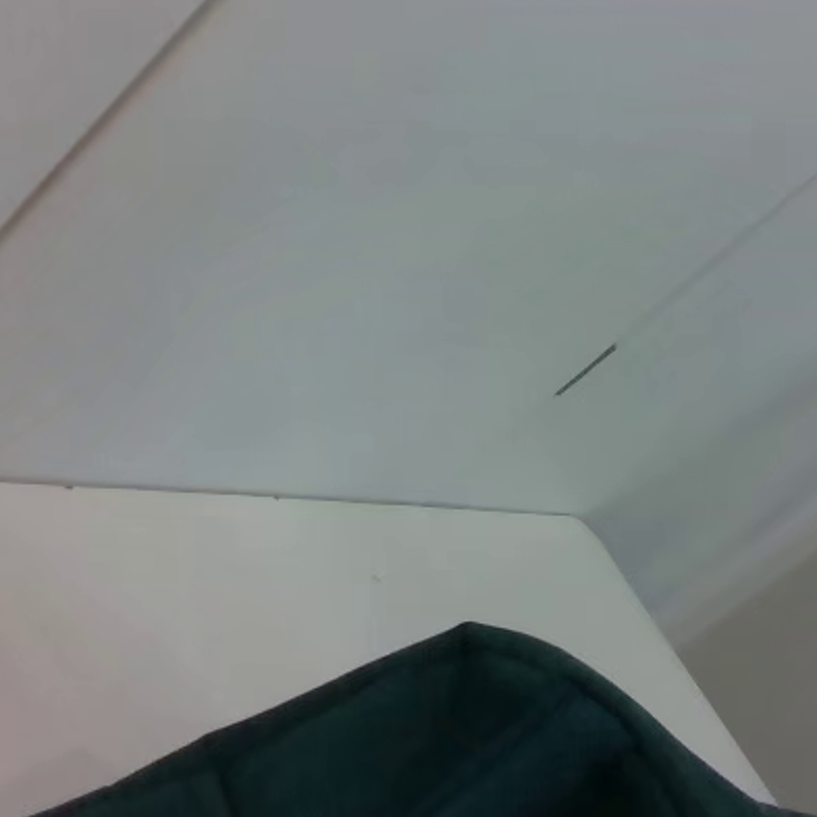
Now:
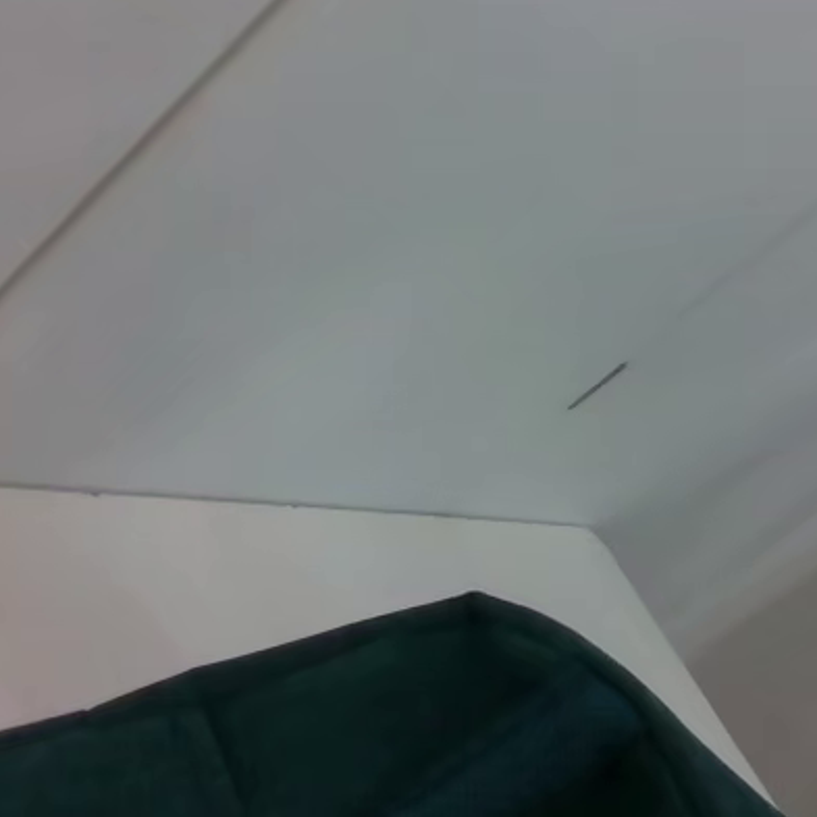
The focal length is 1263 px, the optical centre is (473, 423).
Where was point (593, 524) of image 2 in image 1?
[582, 513]
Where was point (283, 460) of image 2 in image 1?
[265, 450]
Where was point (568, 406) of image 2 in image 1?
[555, 392]
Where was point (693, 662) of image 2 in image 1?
[686, 652]
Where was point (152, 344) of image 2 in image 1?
[125, 329]
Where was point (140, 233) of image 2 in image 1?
[108, 214]
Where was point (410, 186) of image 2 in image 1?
[387, 163]
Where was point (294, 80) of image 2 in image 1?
[263, 51]
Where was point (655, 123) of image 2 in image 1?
[638, 98]
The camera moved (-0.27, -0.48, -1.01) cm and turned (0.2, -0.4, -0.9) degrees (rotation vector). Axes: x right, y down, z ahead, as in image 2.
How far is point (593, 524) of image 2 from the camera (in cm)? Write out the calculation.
Match in image 1: (582, 513)
Lens distortion: small
With the camera's turn undone = (582, 513) rotated by (-0.2, 0.4, 0.9) degrees = (589, 519)
Disparity in y = 519 − 524 = -5 px, too small to triangulate
Estimated depth ≈ 92.9 cm
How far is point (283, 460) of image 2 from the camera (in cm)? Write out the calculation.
Match in image 1: (265, 450)
Lens distortion: small
With the camera's turn undone = (265, 450) rotated by (-0.2, 0.4, 0.9) degrees = (274, 451)
Disparity in x = 274 − 283 = -9 px, too small to triangulate
Estimated depth ≈ 56.9 cm
